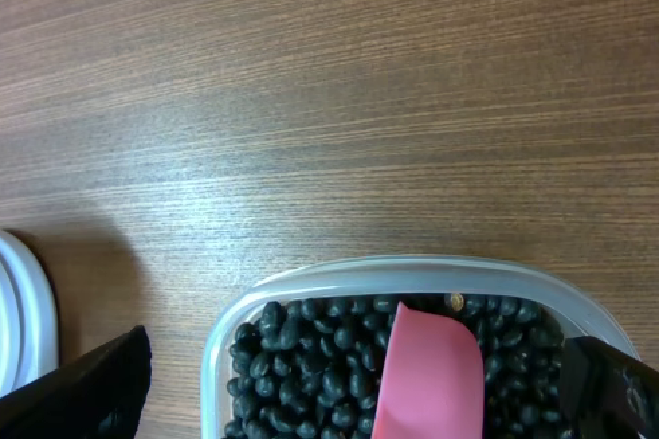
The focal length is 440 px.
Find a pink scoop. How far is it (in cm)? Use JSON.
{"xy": [430, 396], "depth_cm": 14.2}
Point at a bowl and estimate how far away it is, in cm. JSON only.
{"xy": [376, 275], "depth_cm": 16.0}
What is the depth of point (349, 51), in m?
0.25
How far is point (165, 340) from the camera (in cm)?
27.5
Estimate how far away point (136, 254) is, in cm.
28.8
